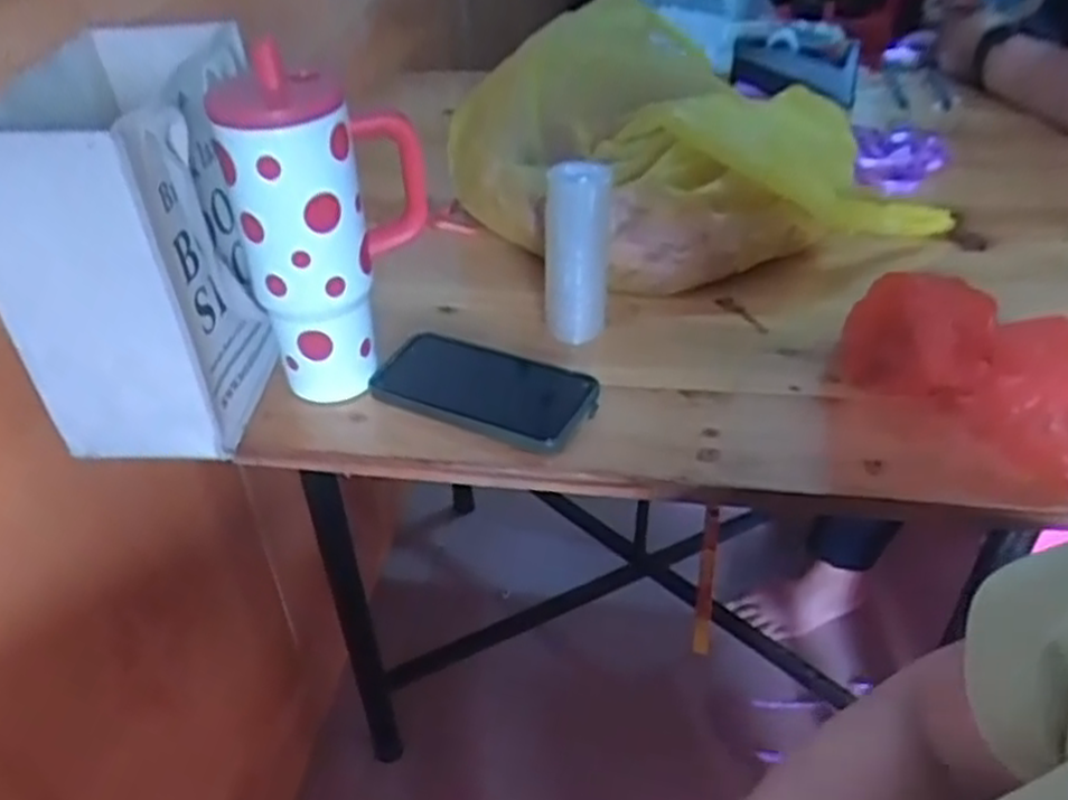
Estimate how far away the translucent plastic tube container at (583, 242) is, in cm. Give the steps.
Edges: (579, 161), (575, 345)
True size ~ 14.3 cm
Size in pixels = sqrt((579 - 575)**2 + (345 - 161)**2) = 184 px
Focal length ~ 850 px
Distance = focal length * true size / size in pixels = 850 * 14.3 / 184 = 66.1 cm
